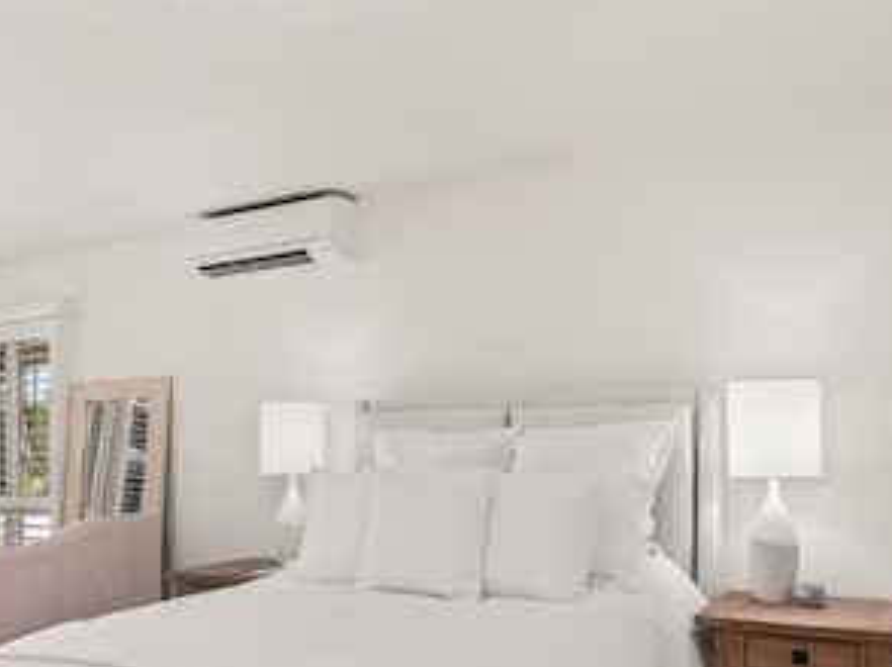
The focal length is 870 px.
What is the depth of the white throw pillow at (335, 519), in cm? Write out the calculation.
Edge pixels: (340, 471), (324, 582)
True size ≈ 40.0 cm
Size in the image = √((340 - 324)² + (582 - 471)²) = 112 px
Distance from the camera = focal length × true size / size in the image = 870 × 40.0 / 112 = 310.7 cm
